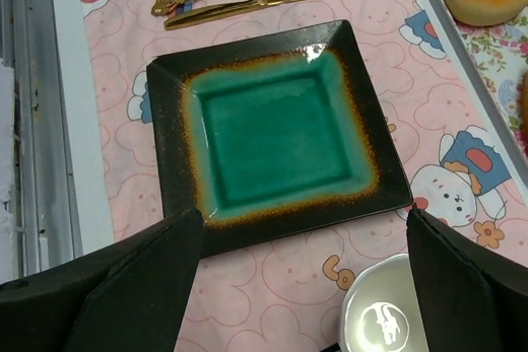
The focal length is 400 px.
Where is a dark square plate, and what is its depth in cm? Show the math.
Position in the image: (274, 142)
Opposite edges: (159, 162), (379, 107)
Size in the image = sqrt((379 - 159)^2 + (162 - 107)^2) = 227 px
Physical size ≈ 20.4 cm
Distance = focal length * physical size / size in the image = 400 * 20.4 / 227 = 35.9 cm
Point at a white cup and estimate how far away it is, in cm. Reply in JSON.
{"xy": [380, 349], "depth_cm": 30.9}
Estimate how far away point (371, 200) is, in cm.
33.8
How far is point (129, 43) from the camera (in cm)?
41.9
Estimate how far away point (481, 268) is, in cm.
9.0
